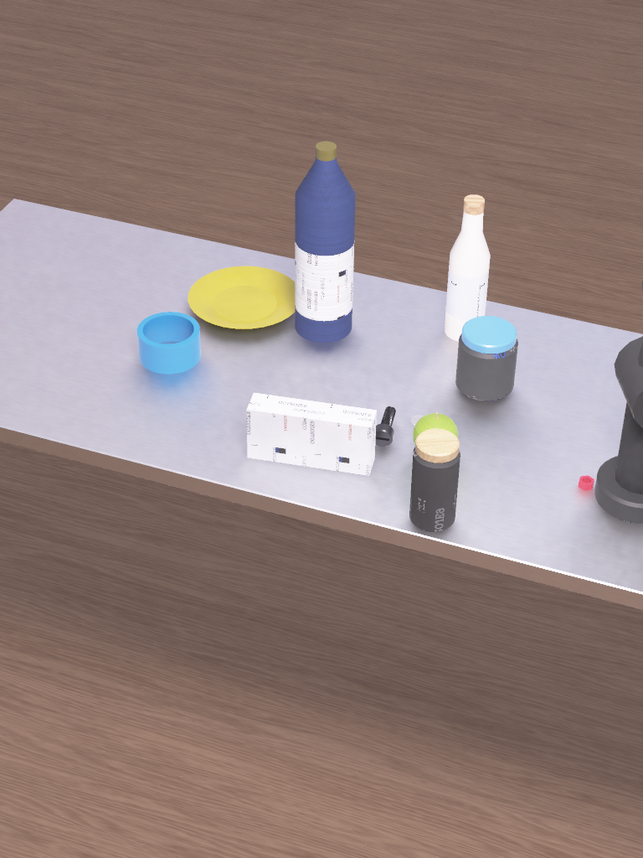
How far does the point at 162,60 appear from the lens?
16.619 feet

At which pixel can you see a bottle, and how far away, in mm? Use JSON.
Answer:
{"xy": [324, 250], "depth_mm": 2354}

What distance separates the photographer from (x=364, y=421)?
2165 mm

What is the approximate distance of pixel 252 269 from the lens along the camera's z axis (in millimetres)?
2588

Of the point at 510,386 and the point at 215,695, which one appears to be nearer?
the point at 510,386

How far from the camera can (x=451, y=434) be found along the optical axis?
6.786 feet

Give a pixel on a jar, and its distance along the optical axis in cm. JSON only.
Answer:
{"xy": [434, 480], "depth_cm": 205.8}

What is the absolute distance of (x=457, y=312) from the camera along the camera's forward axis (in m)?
2.43

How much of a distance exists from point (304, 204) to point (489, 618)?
44.51 inches

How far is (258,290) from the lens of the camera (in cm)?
256.0

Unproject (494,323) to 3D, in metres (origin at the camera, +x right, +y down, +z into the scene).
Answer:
(0.250, -0.153, 2.327)

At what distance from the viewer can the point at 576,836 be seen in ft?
8.98

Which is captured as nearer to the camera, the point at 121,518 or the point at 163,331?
the point at 163,331

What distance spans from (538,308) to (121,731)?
5.394 ft

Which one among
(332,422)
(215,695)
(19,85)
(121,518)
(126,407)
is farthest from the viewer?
(19,85)

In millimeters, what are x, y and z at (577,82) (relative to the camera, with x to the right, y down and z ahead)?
(790, -1069, 4980)

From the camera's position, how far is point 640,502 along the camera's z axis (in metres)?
2.12

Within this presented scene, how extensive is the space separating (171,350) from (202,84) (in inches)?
108.19

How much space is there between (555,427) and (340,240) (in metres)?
0.41
